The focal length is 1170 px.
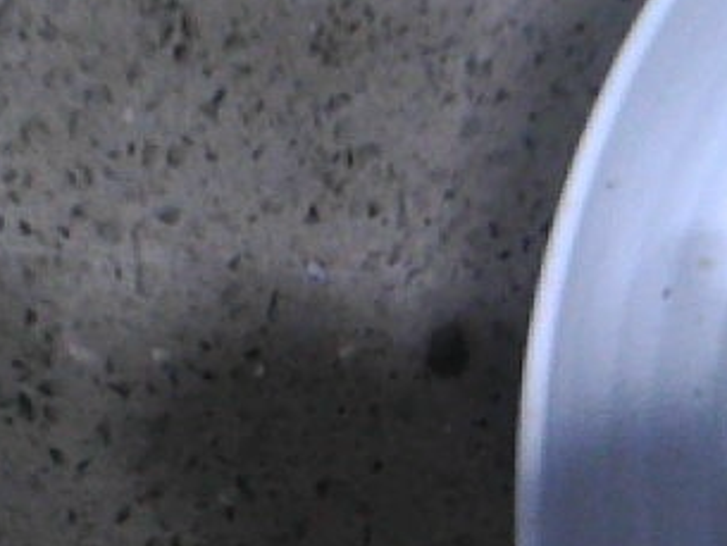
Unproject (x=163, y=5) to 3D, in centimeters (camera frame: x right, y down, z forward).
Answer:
(-2.7, -3.5, 15.4)

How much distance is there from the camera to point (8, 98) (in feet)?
0.497

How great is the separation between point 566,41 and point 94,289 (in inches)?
2.79

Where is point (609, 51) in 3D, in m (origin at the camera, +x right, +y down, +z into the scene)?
(0.034, -0.030, 0.158)

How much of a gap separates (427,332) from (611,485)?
30 mm

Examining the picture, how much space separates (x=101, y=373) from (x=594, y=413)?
6.1 cm

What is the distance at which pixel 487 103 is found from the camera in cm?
15.6

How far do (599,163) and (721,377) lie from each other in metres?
0.042

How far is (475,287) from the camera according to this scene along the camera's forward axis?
15.5 centimetres

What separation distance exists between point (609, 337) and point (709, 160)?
2.7 centimetres

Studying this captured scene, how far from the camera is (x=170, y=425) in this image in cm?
15.1

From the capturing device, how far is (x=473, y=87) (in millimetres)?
156

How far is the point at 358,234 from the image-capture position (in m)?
0.154

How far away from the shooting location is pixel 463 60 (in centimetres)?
15.6

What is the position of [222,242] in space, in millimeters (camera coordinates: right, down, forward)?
(-18, -4, 153)

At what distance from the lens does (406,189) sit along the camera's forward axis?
0.155m

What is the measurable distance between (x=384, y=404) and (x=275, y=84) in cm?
4.4

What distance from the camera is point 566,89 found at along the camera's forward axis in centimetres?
15.7
